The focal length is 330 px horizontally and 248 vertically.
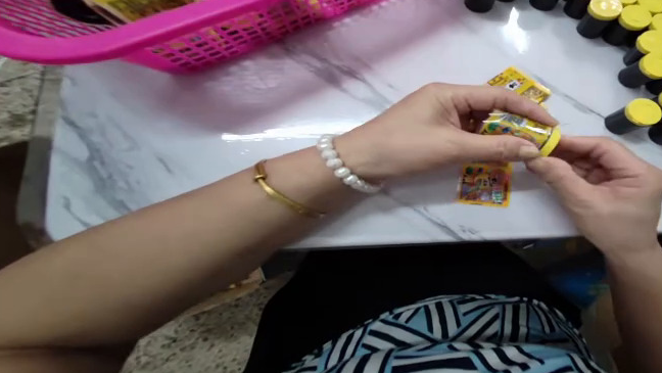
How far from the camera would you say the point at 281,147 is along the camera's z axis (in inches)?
11.93

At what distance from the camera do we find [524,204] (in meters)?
0.25

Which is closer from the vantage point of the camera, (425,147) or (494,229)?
(425,147)

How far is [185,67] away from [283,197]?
0.553ft

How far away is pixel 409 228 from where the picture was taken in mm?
273

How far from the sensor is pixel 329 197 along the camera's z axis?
22.9cm

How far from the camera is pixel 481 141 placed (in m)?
0.18

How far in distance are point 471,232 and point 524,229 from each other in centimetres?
4.5

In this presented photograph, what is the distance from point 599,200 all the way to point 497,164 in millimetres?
97

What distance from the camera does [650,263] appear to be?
182 mm

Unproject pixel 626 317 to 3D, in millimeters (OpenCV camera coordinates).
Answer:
(228, 153, 224)

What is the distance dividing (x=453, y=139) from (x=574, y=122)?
0.16 m

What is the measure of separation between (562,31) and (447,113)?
0.22 m

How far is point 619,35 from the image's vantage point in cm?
22.7

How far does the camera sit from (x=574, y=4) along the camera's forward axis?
0.784 ft

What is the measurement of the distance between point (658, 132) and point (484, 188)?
193mm

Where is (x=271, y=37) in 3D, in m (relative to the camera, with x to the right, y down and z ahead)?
(-0.048, -0.161, 0.303)

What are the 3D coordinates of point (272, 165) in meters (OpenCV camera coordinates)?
(-0.031, -0.017, 0.232)

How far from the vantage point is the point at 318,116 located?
29.8cm
